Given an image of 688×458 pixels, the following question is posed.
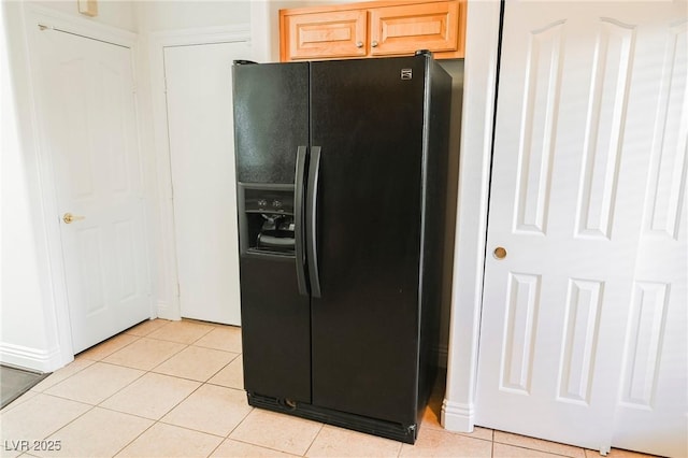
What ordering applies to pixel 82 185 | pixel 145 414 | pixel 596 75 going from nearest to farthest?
pixel 596 75 < pixel 145 414 < pixel 82 185

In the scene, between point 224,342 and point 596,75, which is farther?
point 224,342

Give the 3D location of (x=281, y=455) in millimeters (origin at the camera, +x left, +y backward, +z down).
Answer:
(291, -2031, 1049)

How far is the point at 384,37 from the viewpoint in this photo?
7.70 ft

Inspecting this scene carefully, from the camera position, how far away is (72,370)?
9.12ft

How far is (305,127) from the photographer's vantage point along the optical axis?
1.99m

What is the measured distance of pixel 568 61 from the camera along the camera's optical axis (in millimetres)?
1835

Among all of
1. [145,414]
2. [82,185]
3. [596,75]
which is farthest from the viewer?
[82,185]

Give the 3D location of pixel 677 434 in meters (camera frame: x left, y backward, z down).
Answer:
(-1.52, -2.00, 0.94)

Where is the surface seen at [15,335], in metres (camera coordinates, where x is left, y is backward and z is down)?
(2.10, -2.80, 0.68)

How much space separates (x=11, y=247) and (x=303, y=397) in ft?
6.65

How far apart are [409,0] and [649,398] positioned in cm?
225

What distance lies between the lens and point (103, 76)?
3002 millimetres

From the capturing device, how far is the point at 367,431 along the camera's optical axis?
2.19 m

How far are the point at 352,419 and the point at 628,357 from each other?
1333 mm

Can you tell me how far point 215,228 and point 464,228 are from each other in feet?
6.61

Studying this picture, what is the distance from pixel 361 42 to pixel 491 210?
1.15 m

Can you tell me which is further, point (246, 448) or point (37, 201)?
point (37, 201)

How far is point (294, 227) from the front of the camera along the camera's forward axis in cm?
211

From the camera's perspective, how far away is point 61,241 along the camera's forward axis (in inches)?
110

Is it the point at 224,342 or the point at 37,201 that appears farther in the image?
the point at 224,342

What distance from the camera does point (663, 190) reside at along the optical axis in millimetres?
1857

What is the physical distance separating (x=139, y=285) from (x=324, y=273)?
6.77 ft
